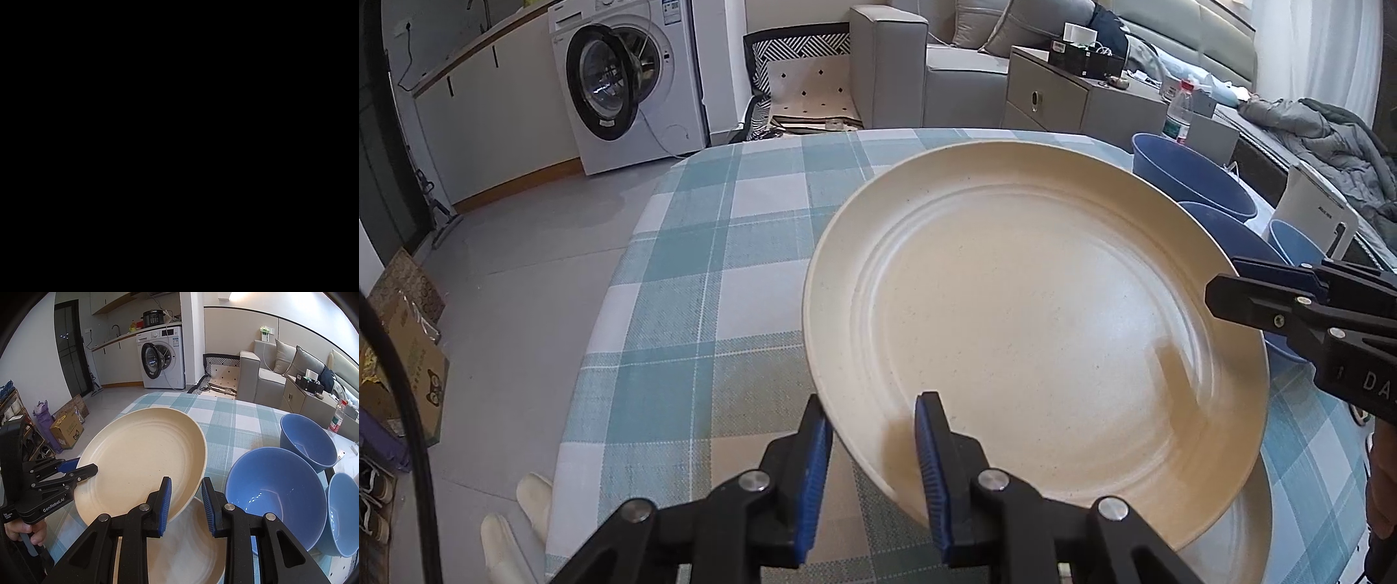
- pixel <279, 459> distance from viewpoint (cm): 19
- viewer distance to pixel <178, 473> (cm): 16
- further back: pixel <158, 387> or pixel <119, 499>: pixel <158, 387>
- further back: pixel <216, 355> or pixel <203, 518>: pixel <216, 355>
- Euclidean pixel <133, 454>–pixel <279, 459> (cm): 23
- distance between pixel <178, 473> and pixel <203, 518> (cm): 8
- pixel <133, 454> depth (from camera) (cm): 19
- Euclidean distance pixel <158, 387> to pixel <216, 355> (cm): 95
